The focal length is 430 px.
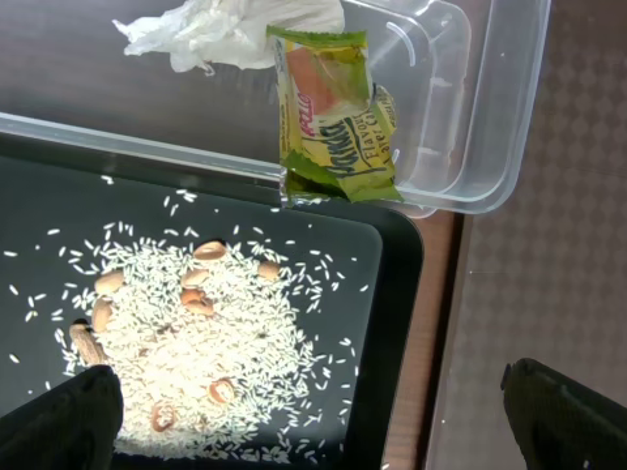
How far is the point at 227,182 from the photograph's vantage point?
0.25 metres

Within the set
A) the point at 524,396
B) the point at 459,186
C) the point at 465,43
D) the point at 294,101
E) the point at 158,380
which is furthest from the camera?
the point at 465,43

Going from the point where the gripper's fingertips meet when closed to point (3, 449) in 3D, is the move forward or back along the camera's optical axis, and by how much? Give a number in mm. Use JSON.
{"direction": "back", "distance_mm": 35}

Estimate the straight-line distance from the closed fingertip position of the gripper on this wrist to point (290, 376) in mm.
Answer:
189

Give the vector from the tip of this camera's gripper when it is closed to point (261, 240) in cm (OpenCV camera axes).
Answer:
(-3.0, -3.0, 17.0)

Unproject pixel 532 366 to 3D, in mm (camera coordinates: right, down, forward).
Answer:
(46, 27, 88)

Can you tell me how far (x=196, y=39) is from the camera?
0.21 metres

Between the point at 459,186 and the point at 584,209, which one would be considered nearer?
the point at 459,186

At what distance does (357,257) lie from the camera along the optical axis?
278 millimetres

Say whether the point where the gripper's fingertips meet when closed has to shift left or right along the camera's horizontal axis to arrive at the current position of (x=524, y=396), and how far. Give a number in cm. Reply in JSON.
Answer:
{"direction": "right", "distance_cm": 4.6}

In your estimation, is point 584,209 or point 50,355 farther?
point 584,209

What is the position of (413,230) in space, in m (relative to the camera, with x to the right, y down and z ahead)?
(0.057, -0.003, 0.244)

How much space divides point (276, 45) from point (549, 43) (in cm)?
20.0

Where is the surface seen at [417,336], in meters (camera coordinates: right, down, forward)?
(0.071, 0.070, 0.292)

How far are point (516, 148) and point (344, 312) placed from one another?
14.8 cm

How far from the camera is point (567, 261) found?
0.31 meters

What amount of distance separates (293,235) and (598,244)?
22.9 cm

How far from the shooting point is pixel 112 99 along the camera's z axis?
0.24 metres

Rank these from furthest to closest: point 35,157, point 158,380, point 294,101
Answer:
point 158,380
point 35,157
point 294,101

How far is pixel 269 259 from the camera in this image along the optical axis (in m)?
0.27

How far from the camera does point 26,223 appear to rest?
23.8cm

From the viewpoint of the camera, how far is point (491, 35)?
207 millimetres

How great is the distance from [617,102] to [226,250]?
0.975 ft

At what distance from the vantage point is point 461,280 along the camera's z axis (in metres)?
0.29

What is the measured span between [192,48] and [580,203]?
0.922ft

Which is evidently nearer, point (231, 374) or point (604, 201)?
point (231, 374)

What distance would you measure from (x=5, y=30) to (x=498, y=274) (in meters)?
0.34
